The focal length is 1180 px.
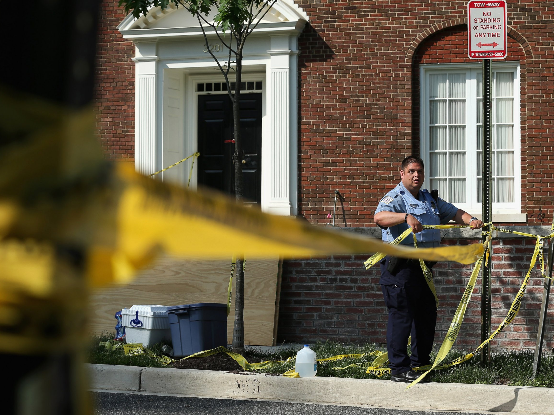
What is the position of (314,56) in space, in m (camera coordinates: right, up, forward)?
(0.73, 2.91, 22.70)

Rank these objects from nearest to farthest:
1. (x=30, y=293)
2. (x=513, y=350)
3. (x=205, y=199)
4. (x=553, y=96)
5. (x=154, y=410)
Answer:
(x=30, y=293)
(x=205, y=199)
(x=154, y=410)
(x=513, y=350)
(x=553, y=96)

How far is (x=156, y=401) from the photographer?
10.7 m

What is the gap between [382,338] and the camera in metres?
16.1

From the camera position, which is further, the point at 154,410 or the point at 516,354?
the point at 516,354

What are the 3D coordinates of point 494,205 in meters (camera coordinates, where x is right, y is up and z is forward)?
(4.13, 0.03, 22.29)

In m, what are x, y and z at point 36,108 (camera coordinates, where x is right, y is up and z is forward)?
(-0.25, 0.10, 1.22)

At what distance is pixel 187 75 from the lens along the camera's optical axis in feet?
80.4

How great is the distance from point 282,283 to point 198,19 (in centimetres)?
492

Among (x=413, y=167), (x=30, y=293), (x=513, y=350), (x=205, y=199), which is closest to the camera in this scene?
(x=30, y=293)

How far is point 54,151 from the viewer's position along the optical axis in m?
1.22

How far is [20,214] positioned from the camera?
1200 mm

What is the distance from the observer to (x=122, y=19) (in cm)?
2407

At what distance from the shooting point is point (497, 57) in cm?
1234

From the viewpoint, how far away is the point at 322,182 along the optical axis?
2242 centimetres

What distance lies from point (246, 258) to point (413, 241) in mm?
4289

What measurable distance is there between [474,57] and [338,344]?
173 inches

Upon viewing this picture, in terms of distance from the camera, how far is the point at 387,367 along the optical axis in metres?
12.0

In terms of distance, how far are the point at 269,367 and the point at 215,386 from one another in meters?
0.99

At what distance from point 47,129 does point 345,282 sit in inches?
614

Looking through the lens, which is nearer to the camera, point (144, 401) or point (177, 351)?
point (144, 401)

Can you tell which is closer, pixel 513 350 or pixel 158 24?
pixel 513 350

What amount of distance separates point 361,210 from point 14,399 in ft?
69.1
